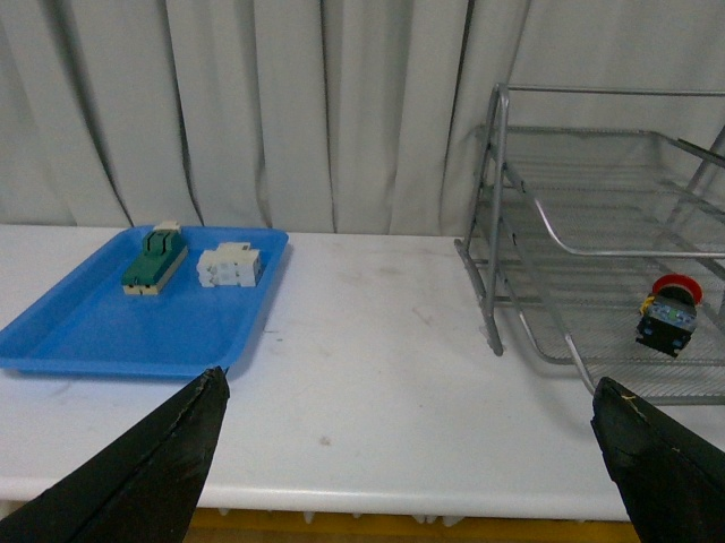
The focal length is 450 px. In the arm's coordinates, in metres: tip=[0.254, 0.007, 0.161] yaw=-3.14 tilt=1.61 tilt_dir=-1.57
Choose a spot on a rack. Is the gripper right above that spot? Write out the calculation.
Rack: at (497, 226)
Spot straight below the gripper: below the image
Gap right in the image: about 0.147 m
Gap up in the image: about 0.392 m
Image right, in the arm's axes = (cos(yaw), sin(yaw)) = (cos(-3.14), sin(-3.14)) = (-1.000, -0.002)
Image up, in the arm's axes = (-sin(yaw), cos(yaw)) = (0.002, -1.000)
Move = gap right * image right + gap up * image up = 0.147 * (-1.000, -0.002) + 0.392 * (0.002, -1.000) = (-0.146, -0.392) m
New position = tip + move = (0.254, 0.007) + (-0.146, -0.392) = (0.108, -0.385) m
Length of the move = sqrt((-0.146)^2 + (-0.392)^2) = 0.418 m
Lined up (within 0.02 m)? 0.418 >= 0.02, so no
